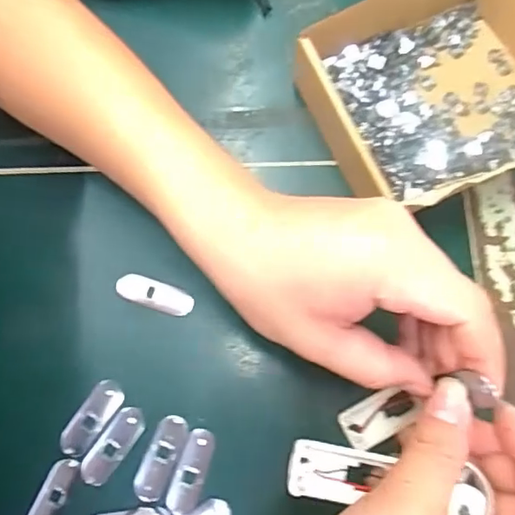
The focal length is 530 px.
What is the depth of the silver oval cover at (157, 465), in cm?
32.8
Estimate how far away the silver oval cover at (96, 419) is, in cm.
33.3
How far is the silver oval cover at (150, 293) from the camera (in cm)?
36.0
